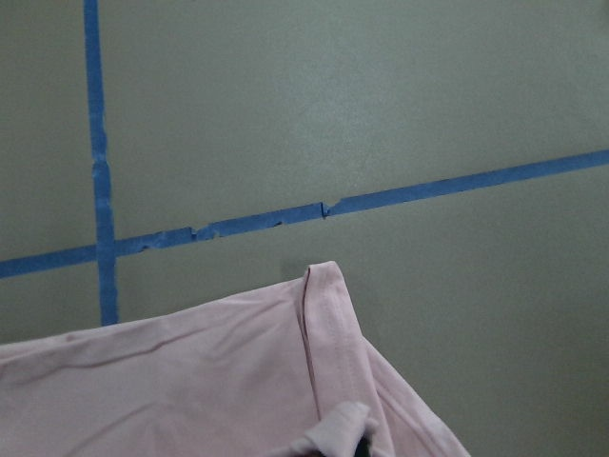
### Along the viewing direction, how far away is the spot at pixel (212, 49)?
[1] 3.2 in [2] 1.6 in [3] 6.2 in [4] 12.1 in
4

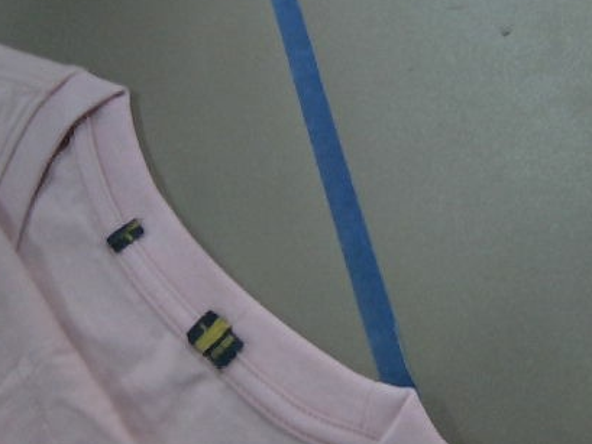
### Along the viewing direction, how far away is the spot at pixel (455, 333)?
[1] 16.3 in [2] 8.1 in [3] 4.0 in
2

